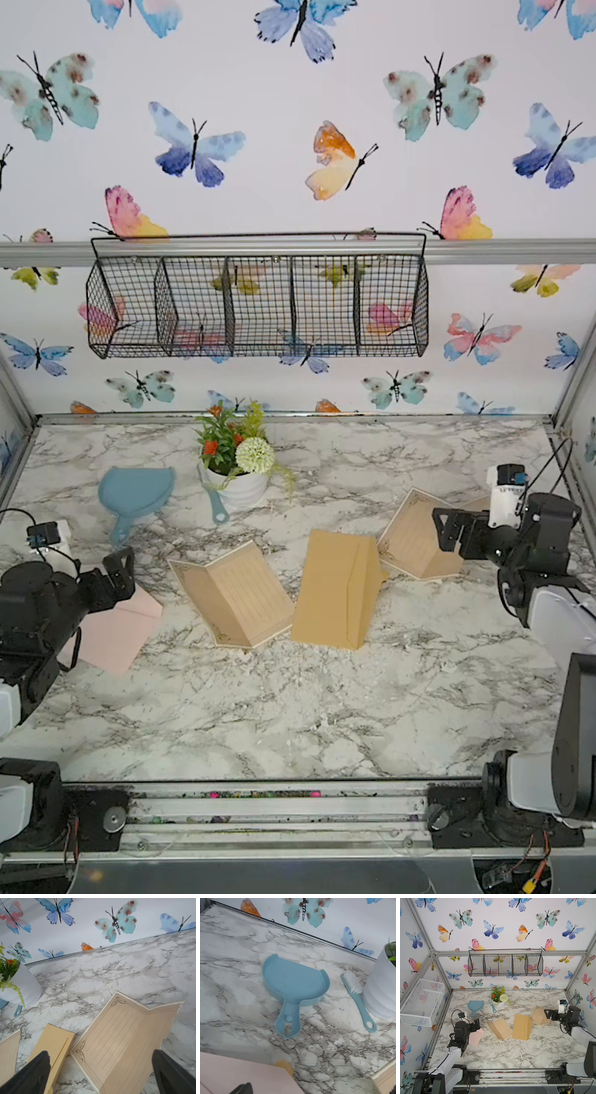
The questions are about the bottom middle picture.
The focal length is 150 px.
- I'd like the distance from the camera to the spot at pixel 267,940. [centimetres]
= 40.7
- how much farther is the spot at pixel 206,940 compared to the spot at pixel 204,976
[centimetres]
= 6.1
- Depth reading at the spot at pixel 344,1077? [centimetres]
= 22.0
